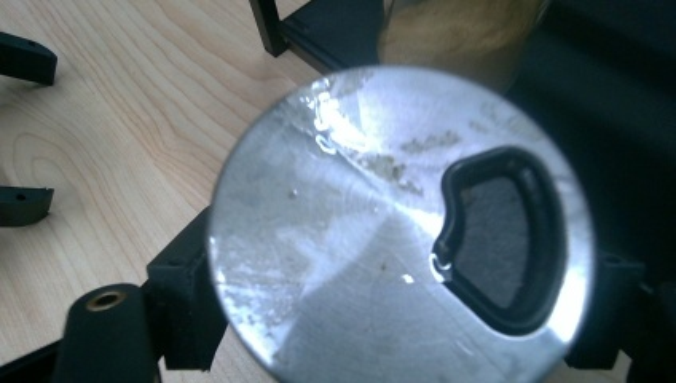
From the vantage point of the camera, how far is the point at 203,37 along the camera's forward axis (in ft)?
0.683

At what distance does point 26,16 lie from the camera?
223 millimetres

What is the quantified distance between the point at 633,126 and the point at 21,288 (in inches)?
11.14

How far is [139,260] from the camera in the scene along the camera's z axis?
15.1 centimetres

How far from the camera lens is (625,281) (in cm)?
7.1

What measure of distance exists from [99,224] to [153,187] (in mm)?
28

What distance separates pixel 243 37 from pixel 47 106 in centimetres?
11.5

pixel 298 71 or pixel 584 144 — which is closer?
pixel 584 144

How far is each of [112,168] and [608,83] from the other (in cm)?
25.0

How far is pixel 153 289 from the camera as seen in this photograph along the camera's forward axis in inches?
2.77

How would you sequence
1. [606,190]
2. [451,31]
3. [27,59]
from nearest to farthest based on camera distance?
[451,31] < [606,190] < [27,59]

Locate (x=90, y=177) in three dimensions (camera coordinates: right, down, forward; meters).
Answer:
(-0.122, -0.007, 0.170)

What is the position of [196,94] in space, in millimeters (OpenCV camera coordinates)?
(-77, -53, 189)

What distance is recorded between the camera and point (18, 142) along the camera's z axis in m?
0.181

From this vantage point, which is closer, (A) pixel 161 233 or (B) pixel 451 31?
(B) pixel 451 31

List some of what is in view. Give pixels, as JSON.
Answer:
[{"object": "round metal lid", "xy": [399, 232]}]

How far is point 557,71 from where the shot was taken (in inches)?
6.90

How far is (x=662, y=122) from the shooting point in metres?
0.161
